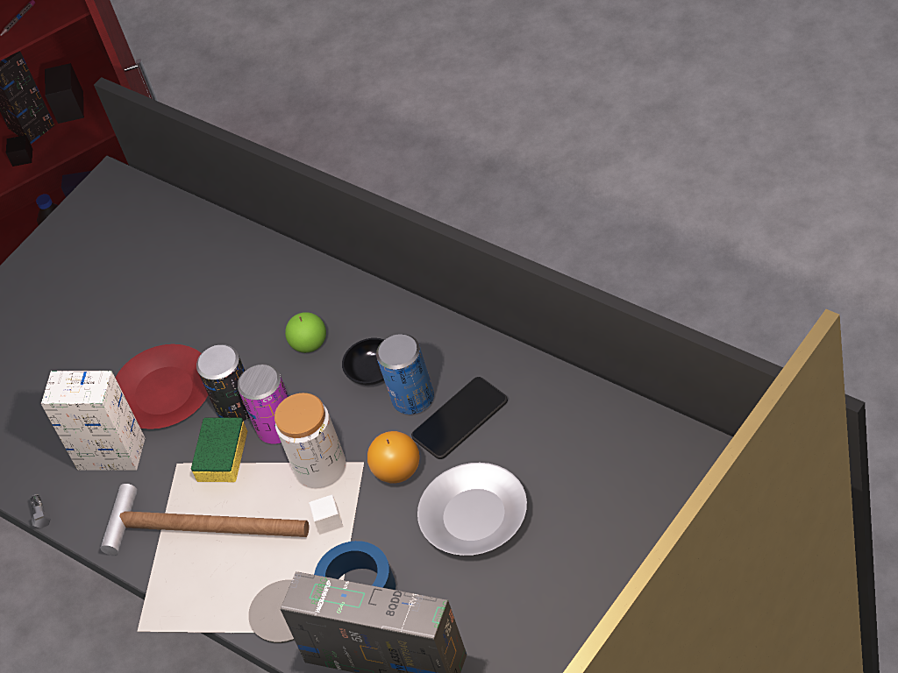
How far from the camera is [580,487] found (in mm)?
3112

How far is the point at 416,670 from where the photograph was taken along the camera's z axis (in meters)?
2.920

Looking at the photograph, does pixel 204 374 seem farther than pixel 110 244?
No

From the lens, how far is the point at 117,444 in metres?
3.230

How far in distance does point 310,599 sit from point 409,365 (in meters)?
0.427

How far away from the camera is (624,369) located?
3.255 metres

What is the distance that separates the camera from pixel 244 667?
390.3cm

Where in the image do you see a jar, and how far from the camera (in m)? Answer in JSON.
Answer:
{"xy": [310, 440], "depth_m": 3.100}

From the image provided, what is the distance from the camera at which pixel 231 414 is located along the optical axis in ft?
10.758

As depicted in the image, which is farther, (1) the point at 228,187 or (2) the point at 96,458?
(1) the point at 228,187

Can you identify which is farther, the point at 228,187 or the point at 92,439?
the point at 228,187

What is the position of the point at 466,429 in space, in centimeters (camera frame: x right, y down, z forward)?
(2.6, 13.9, 320.4)

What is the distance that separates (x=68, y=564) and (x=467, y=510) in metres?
1.267

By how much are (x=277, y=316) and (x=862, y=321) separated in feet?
4.215

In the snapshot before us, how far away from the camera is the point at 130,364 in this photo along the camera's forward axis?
11.143ft

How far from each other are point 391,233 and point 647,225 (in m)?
1.114

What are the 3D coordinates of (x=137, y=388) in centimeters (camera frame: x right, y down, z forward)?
(-49.0, 8.2, 337.7)

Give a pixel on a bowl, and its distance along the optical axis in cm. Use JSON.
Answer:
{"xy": [363, 363], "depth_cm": 332.5}

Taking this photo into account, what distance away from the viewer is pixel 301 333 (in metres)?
3.321
